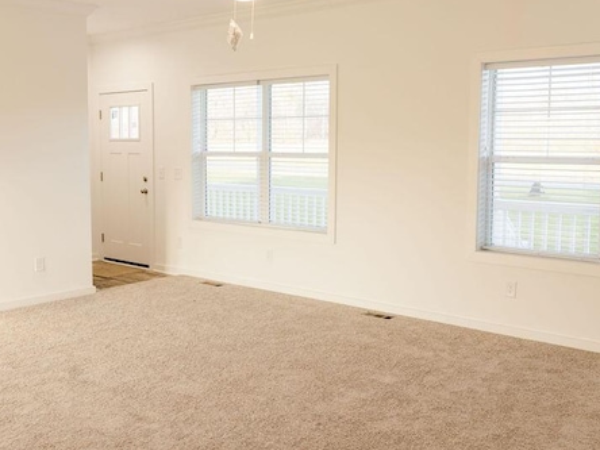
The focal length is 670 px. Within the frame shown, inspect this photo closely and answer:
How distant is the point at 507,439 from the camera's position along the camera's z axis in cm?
314

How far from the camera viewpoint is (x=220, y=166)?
21.4 ft

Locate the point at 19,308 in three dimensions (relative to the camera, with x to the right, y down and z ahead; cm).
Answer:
(-227, 68, 538)

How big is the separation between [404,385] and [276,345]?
3.35 feet

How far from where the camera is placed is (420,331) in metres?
4.87

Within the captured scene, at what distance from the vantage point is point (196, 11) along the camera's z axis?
19.7 feet

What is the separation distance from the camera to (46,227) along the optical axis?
18.3 feet

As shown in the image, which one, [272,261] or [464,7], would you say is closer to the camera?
[464,7]

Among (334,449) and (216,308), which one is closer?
(334,449)

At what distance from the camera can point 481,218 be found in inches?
196

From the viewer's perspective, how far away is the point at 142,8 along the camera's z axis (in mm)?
5808

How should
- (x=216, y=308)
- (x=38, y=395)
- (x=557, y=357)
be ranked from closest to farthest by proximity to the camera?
1. (x=38, y=395)
2. (x=557, y=357)
3. (x=216, y=308)

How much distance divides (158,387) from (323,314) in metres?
1.89

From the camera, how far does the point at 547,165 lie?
4686 mm

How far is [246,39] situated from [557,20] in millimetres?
2703

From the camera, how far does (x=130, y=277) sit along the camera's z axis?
21.7 feet

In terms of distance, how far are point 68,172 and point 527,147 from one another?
3689 mm

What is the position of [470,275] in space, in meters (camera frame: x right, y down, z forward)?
(1.25, 0.36, 5.00)

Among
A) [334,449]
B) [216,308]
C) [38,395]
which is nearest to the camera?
[334,449]

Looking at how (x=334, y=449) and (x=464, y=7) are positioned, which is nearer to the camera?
(x=334, y=449)

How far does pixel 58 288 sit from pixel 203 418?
293 cm

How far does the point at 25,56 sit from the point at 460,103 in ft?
11.3

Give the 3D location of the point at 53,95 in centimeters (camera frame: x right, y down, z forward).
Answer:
(-206, -108, 552)
